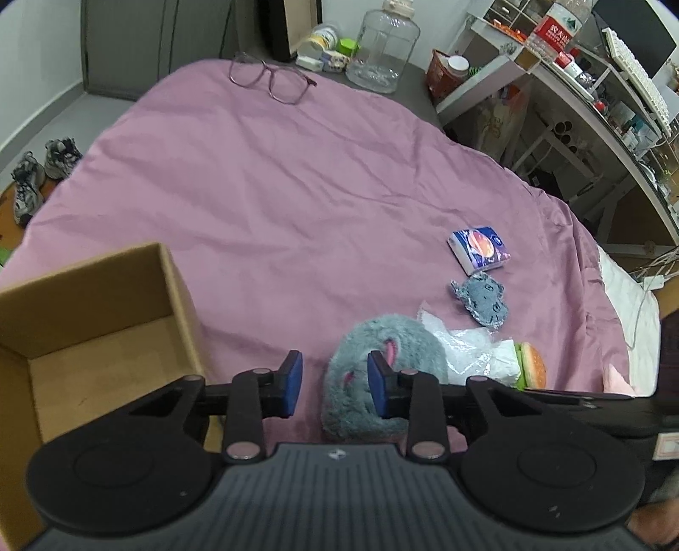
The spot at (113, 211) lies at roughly 23.6 centimetres from the camera.
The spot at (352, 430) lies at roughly 17.9 centimetres from the camera.
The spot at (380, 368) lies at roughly 11.9 centimetres from the camera.
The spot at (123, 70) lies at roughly 84.6 centimetres from the camera.
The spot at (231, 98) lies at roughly 35.2 centimetres from the camera.
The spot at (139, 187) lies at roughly 25.7 centimetres from the camera.
